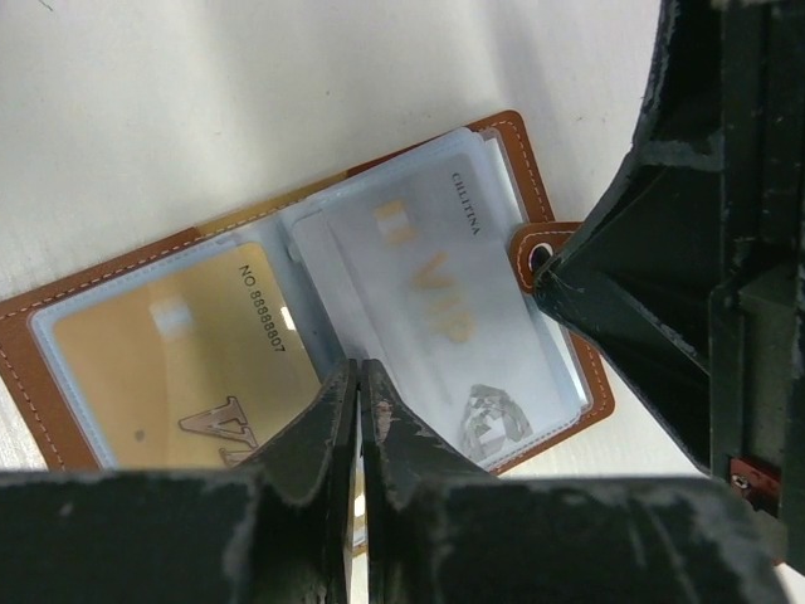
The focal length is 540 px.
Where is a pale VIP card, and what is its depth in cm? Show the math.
Position in the image: (183, 352)
Opposite edges: (90, 414), (293, 329)
Span in pixels = sqrt((293 - 90)^2 + (414 - 329)^2) = 220 px
Physical span: about 5.4 cm
Distance from the camera = focal length * physical span / span in pixels = 540 * 5.4 / 220 = 13.3 cm
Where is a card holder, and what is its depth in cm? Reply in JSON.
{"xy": [152, 384], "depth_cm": 13.6}
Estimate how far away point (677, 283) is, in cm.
10.7
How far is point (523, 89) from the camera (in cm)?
16.4
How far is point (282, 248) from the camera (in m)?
0.142
